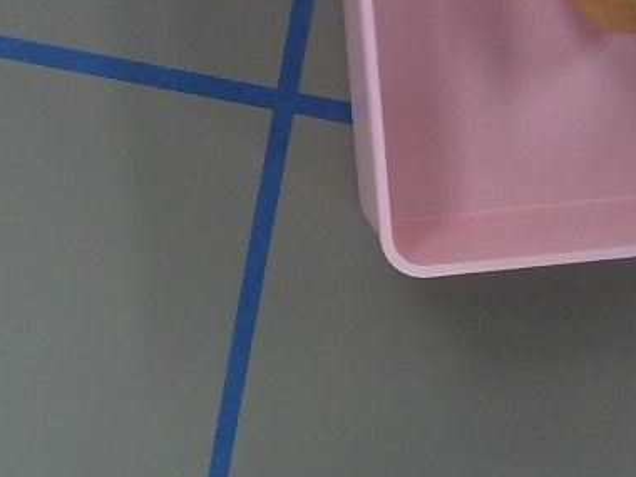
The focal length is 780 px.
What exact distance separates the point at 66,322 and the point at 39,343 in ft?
0.06

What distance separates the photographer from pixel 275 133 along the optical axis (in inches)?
14.49

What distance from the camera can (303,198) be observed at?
37.2 centimetres

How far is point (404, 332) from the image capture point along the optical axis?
384 millimetres

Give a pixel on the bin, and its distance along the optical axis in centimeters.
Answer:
[506,94], 37.5 centimeters

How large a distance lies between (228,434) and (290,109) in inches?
6.33

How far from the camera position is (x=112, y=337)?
1.211 ft

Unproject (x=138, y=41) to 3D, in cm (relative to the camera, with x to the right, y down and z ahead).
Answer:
(-8.3, -9.1, 35.7)

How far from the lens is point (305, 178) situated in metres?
0.37

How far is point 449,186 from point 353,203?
0.04 meters

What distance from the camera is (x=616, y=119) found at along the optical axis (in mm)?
381

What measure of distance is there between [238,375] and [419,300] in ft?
0.31

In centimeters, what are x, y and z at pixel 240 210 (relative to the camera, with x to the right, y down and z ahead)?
(-3.7, -1.4, 37.0)

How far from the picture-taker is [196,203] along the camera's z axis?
367 mm

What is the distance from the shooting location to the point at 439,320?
38.5cm
